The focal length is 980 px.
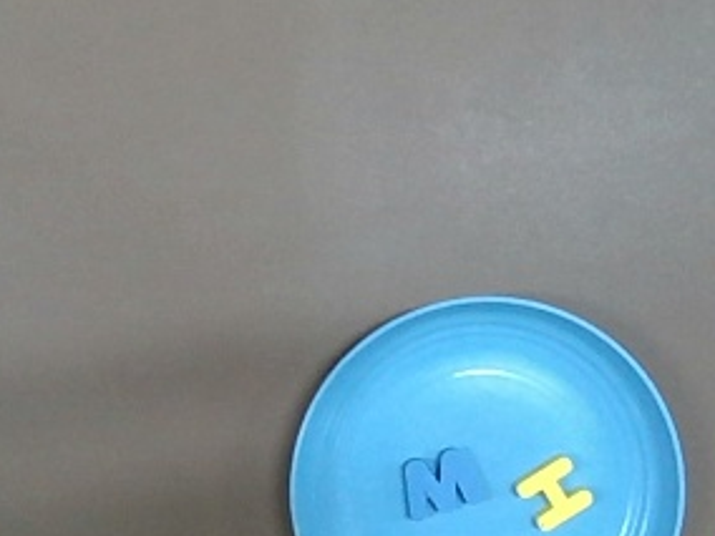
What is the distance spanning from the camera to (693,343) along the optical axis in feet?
1.647

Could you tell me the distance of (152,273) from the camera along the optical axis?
1.667 ft

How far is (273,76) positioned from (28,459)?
23.9 centimetres

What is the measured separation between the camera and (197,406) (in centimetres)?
50.9

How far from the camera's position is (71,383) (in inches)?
20.11

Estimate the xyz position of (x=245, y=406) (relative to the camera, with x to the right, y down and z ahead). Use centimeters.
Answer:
(-5.9, 7.3, 50.9)

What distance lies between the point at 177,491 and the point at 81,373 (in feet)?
0.263

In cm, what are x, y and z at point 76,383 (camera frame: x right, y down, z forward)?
(-14.8, 6.1, 51.1)

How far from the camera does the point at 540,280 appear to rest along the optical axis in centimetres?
50.3

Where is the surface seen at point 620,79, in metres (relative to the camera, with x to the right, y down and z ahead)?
(0.134, -0.096, 0.500)

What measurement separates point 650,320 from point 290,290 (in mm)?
187

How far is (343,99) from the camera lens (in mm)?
504

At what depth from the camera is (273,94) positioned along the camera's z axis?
1.655 ft

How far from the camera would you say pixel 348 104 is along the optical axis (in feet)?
1.653

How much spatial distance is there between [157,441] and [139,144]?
0.155 metres

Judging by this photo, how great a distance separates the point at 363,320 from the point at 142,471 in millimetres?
142

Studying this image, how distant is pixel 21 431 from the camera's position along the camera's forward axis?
0.512m

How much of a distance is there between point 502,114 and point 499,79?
0.018 metres
